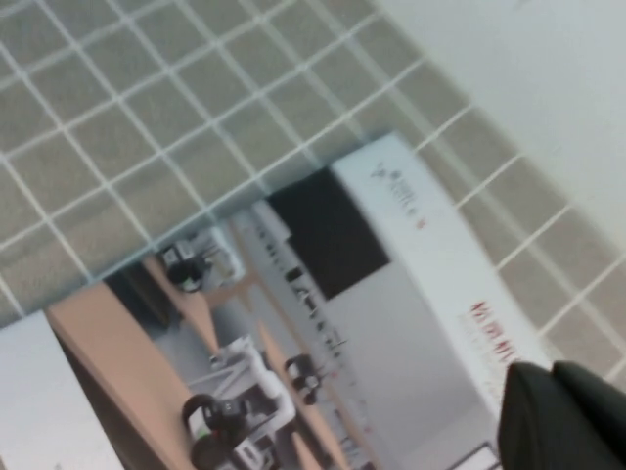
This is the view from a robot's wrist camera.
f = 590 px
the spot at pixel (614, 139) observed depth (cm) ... 36.7
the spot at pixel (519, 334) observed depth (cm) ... 37.6
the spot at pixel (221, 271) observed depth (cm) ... 34.5
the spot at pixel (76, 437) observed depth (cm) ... 29.9
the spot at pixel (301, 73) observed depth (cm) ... 42.2
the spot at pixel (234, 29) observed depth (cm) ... 42.7
